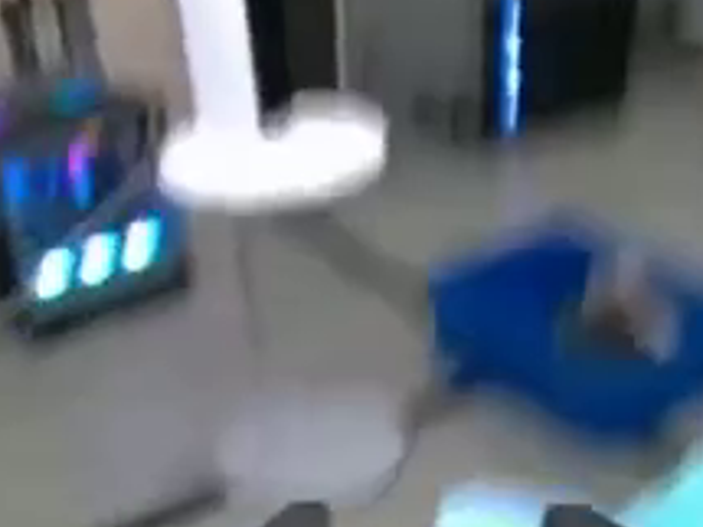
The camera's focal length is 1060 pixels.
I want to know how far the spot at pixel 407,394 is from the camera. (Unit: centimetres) 223.8 cm.
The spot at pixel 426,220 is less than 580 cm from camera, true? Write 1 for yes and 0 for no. 1
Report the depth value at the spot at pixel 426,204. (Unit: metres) 3.088 m.
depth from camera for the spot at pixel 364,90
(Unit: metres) 3.702 m.
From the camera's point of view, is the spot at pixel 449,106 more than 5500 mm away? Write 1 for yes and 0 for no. 0
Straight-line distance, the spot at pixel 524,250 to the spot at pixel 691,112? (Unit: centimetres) 139.4 cm.
